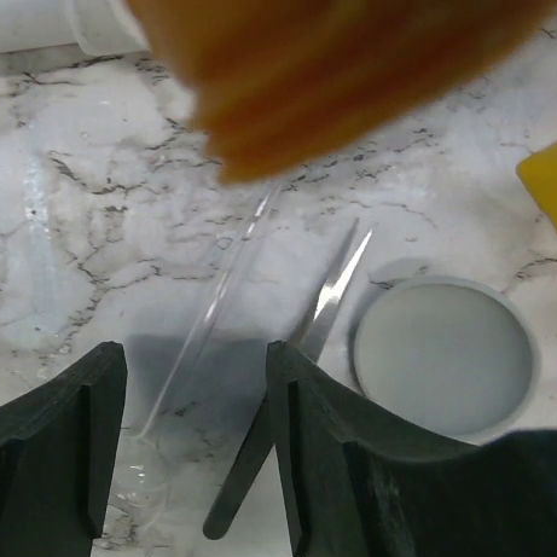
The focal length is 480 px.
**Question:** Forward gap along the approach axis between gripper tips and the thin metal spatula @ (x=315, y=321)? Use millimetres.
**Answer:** 14 millimetres

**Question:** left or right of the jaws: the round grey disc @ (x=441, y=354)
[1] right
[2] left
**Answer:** 1

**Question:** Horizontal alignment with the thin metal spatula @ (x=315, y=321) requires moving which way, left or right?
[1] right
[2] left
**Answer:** 1

